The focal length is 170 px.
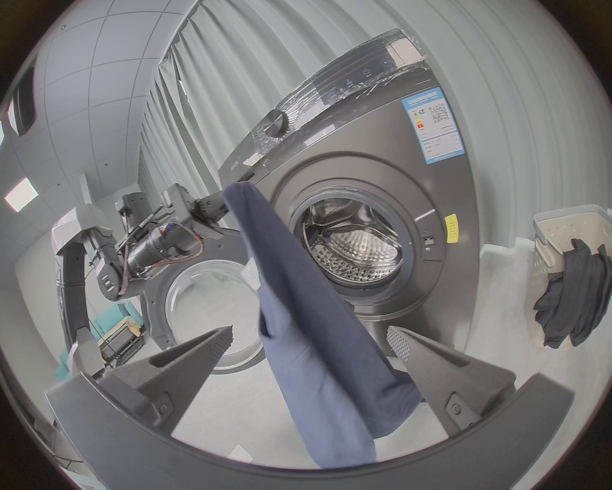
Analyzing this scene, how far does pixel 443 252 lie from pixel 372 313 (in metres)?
0.266

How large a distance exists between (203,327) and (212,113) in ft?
4.682

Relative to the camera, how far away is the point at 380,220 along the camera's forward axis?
58.7cm

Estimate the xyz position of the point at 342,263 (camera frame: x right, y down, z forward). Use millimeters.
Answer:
(162, 86, 726)

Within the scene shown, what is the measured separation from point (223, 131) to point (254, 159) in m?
1.032

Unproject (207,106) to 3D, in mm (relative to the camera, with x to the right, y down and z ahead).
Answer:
(-765, -1072, 930)

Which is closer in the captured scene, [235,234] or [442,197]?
[442,197]

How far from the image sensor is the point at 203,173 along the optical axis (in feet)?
4.156

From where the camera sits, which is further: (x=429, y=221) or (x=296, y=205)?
(x=296, y=205)

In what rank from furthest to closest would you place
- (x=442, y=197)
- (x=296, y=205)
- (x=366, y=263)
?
(x=366, y=263) > (x=296, y=205) > (x=442, y=197)

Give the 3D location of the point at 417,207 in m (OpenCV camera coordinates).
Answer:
(0.200, -0.066, 0.261)

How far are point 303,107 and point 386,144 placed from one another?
0.552 feet

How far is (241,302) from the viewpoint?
44.0 centimetres

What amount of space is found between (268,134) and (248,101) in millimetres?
918

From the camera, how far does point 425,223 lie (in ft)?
0.867

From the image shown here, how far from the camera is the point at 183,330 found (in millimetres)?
357

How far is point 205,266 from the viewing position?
1.290 ft

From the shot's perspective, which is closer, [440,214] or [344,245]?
[440,214]

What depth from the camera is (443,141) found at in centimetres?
18.2

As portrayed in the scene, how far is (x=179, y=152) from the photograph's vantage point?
3.951 feet

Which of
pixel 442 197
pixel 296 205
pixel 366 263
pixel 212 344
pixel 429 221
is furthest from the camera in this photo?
pixel 366 263

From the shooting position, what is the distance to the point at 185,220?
177 mm

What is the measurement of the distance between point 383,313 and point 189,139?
1823 mm
